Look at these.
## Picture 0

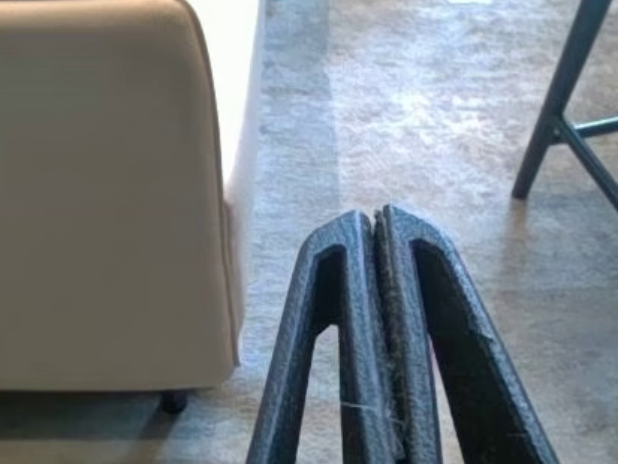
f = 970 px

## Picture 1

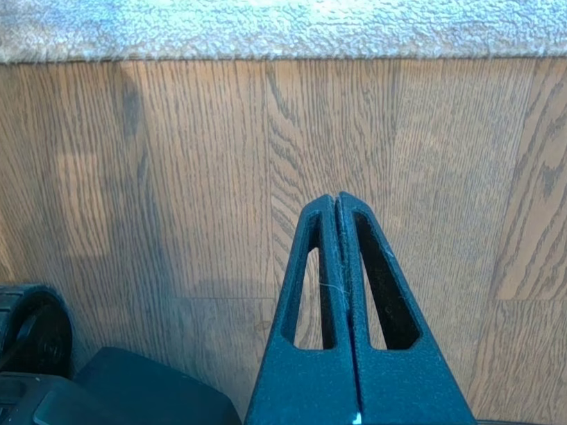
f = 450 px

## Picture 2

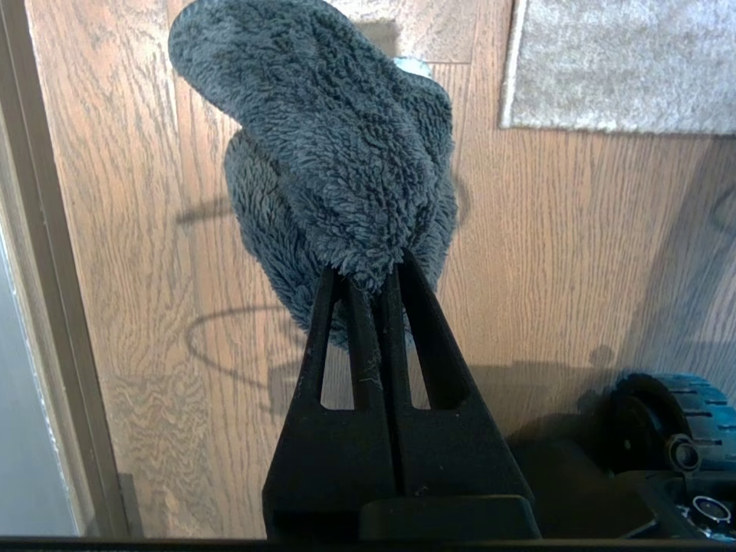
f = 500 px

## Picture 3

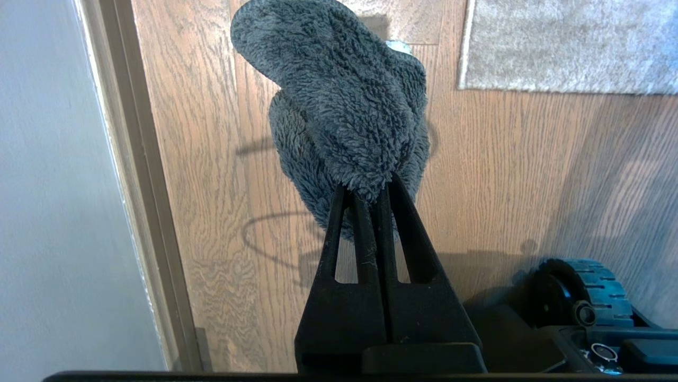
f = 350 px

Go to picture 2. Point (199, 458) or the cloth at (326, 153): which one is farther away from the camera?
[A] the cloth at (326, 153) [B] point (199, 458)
[B] point (199, 458)
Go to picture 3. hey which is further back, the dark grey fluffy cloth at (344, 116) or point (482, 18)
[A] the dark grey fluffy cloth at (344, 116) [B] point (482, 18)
[B] point (482, 18)
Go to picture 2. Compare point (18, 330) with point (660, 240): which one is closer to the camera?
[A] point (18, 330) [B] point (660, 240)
[A] point (18, 330)
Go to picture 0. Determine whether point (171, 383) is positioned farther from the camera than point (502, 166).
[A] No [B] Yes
[A] No
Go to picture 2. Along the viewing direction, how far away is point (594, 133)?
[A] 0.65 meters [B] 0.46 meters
[B] 0.46 meters
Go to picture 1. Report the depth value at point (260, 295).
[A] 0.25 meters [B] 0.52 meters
[B] 0.52 meters
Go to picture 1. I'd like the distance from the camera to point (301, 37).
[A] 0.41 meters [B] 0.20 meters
[A] 0.41 meters
